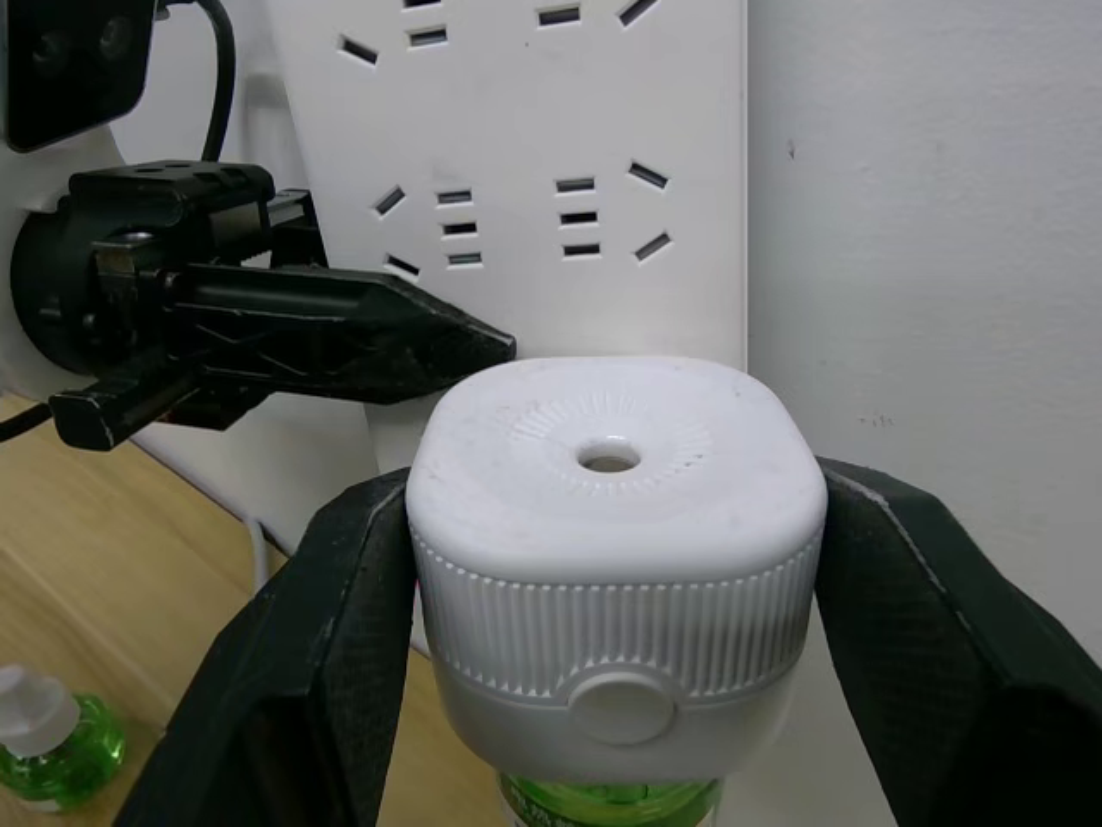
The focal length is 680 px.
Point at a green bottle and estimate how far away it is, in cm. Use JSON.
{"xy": [644, 800], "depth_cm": 9.9}
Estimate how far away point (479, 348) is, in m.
0.14
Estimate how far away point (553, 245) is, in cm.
13.3
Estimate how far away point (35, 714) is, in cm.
26.8
